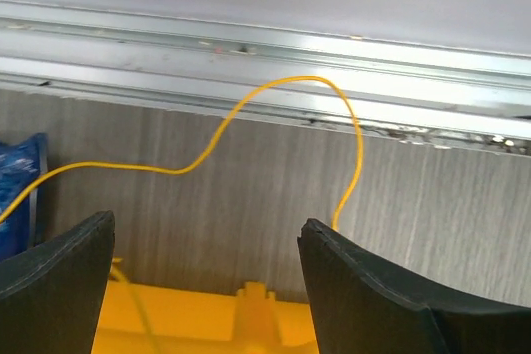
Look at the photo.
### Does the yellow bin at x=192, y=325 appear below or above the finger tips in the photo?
below

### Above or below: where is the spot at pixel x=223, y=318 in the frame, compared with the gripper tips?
below

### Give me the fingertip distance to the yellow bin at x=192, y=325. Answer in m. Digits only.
0.041

